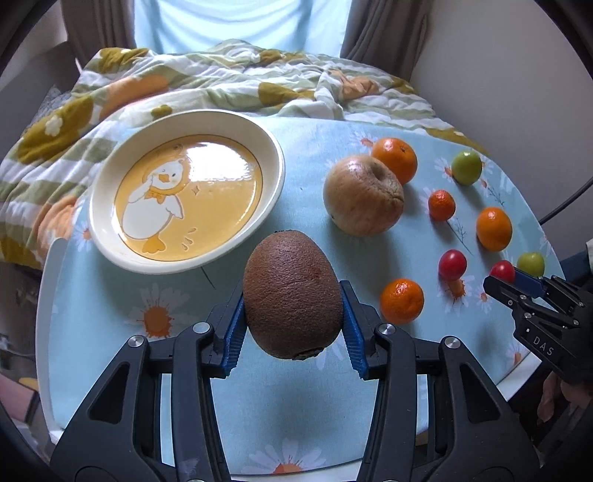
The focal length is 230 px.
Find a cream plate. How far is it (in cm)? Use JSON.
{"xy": [186, 190], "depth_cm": 20.6}
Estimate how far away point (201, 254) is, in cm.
17.5
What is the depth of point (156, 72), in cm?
53.7
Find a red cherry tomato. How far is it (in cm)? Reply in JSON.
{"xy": [451, 263], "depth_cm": 18.3}
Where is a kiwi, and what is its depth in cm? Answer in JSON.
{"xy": [291, 287], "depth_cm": 9.3}
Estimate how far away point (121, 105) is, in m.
0.510
